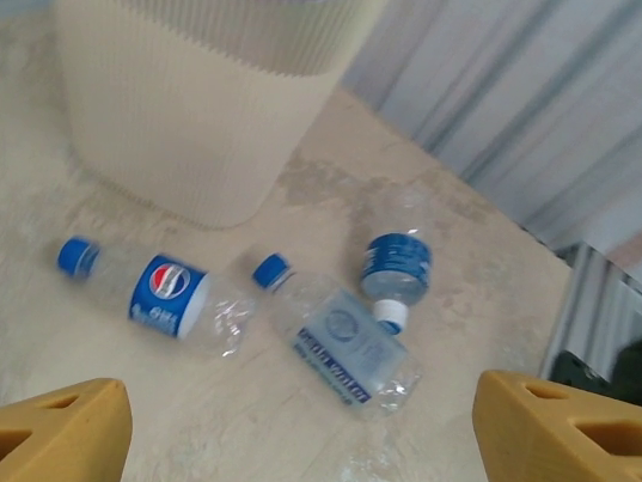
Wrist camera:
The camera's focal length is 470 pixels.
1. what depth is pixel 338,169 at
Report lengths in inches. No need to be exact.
22 inches
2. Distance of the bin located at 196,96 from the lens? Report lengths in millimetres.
316 millimetres
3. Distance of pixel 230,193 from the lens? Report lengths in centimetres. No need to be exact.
41 centimetres
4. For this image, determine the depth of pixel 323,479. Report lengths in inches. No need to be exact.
14 inches
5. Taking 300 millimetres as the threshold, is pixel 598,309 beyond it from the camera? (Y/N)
Y
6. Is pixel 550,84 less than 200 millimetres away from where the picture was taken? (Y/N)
N
